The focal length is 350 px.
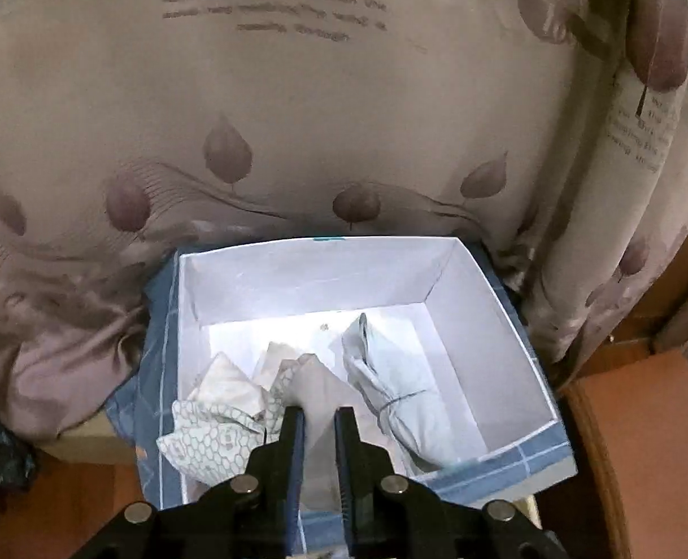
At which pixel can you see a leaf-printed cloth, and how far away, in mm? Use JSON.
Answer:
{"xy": [267, 103], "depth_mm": 301}

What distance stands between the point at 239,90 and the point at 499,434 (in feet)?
1.418

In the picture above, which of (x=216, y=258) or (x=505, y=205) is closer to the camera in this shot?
(x=216, y=258)

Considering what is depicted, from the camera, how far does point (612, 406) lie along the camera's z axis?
14.21 inches

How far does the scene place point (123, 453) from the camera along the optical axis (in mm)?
548

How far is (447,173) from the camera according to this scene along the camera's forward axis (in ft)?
1.295

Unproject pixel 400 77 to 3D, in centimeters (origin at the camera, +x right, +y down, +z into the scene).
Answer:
(5.6, -19.6, 29.1)

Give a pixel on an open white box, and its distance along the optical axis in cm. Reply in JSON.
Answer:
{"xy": [510, 340], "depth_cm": 31.3}

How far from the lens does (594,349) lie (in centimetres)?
69.7

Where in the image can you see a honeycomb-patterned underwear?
(216, 419)

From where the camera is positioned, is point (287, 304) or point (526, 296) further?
point (526, 296)

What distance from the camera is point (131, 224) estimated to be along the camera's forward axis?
40.0 cm

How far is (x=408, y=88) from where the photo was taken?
0.993ft

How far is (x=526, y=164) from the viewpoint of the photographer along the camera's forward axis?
15.20 inches

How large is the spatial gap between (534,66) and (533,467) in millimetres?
449

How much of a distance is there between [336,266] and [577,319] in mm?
403

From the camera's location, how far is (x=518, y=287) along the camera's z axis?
23.27 inches

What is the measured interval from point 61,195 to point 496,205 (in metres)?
0.559

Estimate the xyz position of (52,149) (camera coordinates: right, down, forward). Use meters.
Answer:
(-0.305, -0.154, 0.256)

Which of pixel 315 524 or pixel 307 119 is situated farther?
pixel 307 119
